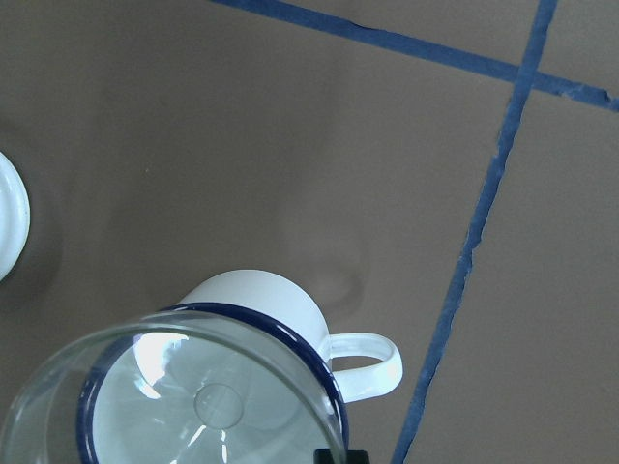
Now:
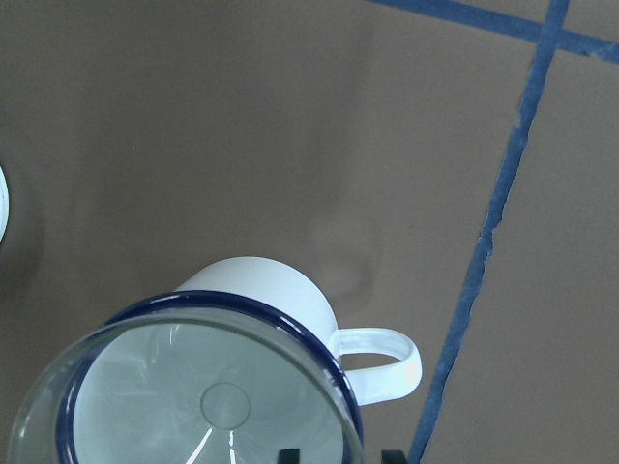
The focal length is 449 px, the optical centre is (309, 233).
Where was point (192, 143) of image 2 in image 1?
[201, 166]
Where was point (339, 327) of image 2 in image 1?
[330, 332]
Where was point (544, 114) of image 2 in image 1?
[519, 147]
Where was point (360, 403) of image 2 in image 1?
[347, 401]
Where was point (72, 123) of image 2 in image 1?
[90, 145]
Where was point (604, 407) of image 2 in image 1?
[572, 413]
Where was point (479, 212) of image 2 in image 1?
[460, 233]
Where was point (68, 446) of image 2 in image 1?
[87, 440]
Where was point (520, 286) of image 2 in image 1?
[497, 301]
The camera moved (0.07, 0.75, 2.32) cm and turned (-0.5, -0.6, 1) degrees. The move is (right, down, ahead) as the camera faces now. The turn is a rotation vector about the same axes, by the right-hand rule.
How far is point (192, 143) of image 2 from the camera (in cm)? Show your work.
In image 1: (201, 166)
Lens distortion: small
Without the rotation = (201, 166) rotated by (0.5, 0.6, -1) degrees = (205, 164)
Shift in y = 164 − 143 = 21 px
Pixels from centre = 164 − 233 = -69 px
Depth = (focal length × move down − pixels from centre × move ahead) ÷ shift = (449 × 0.75 − (-69) × 2.32) ÷ 21 = (336.75 − (-160.08)) ÷ 21 = 496.83 ÷ 21 = 23.7 cm
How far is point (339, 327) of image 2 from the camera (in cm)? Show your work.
In image 1: (330, 332)
Lens distortion: small
Without the rotation = (330, 332) rotated by (0.5, 0.6, -1) degrees = (336, 328)
Shift in x = 336 − 339 = -3 px, too small to triangulate
Depth ≈ 25.2 cm
